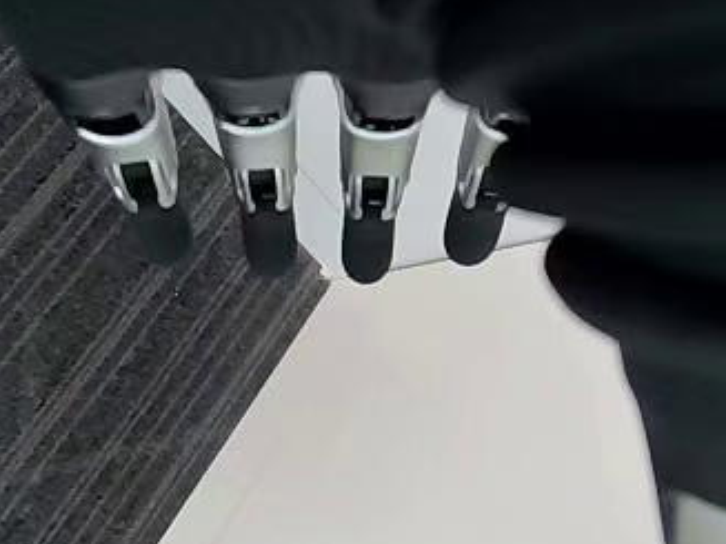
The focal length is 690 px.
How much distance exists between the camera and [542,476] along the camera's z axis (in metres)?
0.39

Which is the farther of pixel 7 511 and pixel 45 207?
pixel 45 207

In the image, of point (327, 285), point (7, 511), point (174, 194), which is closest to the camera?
point (174, 194)

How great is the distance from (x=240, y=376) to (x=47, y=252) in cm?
21.9

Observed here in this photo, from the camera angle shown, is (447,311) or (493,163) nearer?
(493,163)

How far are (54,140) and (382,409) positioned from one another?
0.37 metres

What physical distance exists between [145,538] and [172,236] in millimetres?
566

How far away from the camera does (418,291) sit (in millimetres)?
658

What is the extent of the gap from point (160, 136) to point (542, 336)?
1.257 feet

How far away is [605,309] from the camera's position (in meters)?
0.06

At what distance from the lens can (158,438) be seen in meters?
0.67

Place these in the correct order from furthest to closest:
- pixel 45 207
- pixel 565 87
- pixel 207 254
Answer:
pixel 207 254 → pixel 45 207 → pixel 565 87

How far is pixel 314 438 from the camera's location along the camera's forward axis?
59.6 centimetres

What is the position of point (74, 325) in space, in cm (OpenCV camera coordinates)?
(-26.0, 5.0, 63.5)

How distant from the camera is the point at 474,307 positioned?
0.57 meters

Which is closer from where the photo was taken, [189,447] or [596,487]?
[596,487]

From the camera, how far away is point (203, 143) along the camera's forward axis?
732mm

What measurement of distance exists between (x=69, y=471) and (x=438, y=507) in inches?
14.43

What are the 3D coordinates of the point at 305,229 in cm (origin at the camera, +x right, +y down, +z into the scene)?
(-6.2, -4.3, 77.4)

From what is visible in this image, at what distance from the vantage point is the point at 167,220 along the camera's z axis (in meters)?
0.17

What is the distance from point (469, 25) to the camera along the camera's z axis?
0.198 feet

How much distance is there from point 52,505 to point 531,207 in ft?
2.12

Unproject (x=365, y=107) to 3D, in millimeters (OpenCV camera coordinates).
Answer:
(1, -31, 144)
